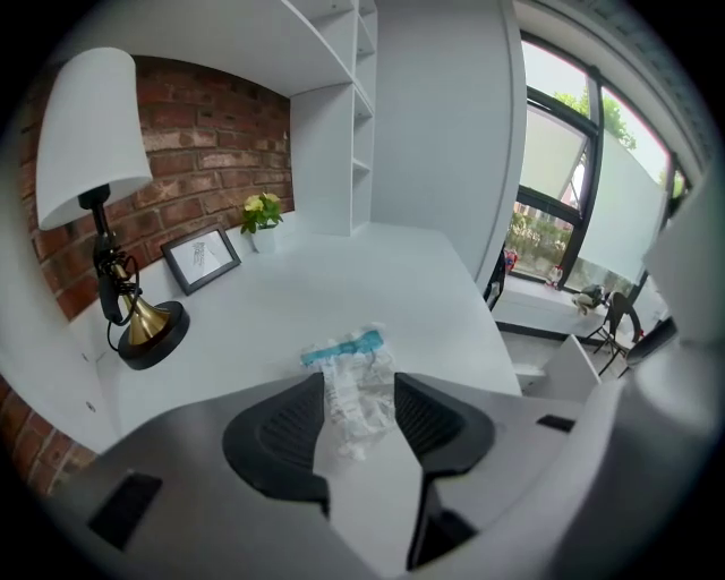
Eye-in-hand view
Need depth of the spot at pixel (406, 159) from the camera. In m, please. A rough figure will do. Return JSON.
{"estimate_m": 0.84}

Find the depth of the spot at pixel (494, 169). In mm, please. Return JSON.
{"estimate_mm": 734}

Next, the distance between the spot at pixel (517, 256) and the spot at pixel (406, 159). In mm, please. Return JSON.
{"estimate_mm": 1242}

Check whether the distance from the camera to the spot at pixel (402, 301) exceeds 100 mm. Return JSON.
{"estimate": true}

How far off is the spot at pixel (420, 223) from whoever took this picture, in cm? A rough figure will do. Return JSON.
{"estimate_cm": 102}

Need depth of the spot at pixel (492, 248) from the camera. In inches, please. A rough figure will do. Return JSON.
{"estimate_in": 38}

